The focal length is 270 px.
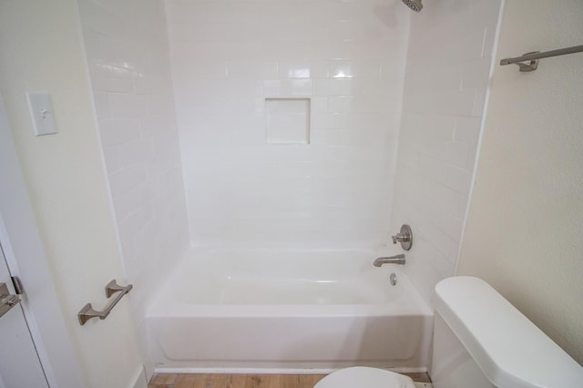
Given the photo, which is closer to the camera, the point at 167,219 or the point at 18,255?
the point at 18,255

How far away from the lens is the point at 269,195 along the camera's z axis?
1961mm

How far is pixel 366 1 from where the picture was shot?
1.60m

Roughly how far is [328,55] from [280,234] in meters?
1.27

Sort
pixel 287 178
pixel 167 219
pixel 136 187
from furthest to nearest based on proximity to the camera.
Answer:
pixel 287 178
pixel 167 219
pixel 136 187

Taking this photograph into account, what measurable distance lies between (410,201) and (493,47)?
896mm

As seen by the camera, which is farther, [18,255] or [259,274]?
[259,274]

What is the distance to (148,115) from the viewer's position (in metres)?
1.39

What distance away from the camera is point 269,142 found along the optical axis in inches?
73.6

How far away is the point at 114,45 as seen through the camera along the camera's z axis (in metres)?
1.10

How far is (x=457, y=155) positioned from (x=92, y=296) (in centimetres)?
155

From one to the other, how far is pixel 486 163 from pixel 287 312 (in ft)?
3.54

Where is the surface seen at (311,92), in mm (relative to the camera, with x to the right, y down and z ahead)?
(126, -656, 1742)

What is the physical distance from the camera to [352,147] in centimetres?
184

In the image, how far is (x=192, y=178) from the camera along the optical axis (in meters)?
1.92

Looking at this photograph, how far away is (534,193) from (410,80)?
1.06 m

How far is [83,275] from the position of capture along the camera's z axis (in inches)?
37.0

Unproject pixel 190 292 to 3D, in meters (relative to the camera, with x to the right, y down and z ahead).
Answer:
(-0.63, 0.61, 1.68)

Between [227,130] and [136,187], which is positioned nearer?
[136,187]

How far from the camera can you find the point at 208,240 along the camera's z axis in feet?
6.74

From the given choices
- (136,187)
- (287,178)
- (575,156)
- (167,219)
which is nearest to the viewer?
(575,156)

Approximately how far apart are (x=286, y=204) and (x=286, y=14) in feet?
3.98

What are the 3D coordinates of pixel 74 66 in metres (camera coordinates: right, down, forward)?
(-0.72, -0.42, 0.90)
